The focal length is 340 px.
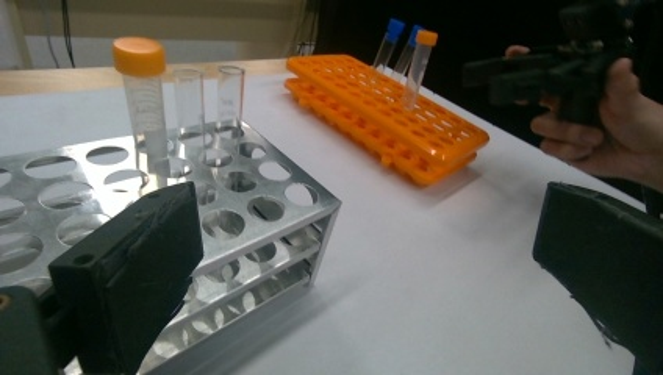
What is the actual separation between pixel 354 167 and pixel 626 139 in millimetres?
252

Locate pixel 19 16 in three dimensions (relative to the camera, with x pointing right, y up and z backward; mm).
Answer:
(-1050, 577, -1140)

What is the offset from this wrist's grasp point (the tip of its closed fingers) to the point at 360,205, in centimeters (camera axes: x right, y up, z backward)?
(1.7, -1.4, -20.0)

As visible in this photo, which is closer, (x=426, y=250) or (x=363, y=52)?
(x=426, y=250)

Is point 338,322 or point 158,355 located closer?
point 158,355

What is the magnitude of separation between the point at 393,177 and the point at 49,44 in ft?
4.85

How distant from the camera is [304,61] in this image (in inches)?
17.35

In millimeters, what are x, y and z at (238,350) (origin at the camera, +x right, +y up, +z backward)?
(-51, -89, -184)

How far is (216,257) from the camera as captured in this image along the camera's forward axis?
140 millimetres

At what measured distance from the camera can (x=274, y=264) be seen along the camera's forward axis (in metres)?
0.18

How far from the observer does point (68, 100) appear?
12.77 inches

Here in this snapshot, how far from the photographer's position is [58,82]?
38.2cm

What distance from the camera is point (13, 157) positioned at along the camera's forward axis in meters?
0.15

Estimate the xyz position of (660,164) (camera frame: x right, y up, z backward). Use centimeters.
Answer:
(29.9, 2.1, -30.6)

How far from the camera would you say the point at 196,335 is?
166mm

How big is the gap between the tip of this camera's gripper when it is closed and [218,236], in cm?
7.3

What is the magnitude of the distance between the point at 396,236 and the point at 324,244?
0.10m

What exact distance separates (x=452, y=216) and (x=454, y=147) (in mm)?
70

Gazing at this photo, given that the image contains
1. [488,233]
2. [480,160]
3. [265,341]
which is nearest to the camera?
[265,341]

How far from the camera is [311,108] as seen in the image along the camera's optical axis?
1.414ft

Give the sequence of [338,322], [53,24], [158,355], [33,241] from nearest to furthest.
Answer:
[33,241] < [158,355] < [338,322] < [53,24]

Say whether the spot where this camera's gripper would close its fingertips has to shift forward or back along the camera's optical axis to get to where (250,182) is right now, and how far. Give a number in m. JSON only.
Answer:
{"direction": "forward", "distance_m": 0.074}

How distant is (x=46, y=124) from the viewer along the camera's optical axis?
28.9 cm

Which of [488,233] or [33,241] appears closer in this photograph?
[33,241]

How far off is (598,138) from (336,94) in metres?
0.26

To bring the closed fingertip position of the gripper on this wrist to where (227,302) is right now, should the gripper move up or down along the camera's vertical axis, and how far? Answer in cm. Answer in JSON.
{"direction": "down", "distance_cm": 5.8}

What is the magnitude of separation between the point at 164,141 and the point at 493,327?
245 millimetres
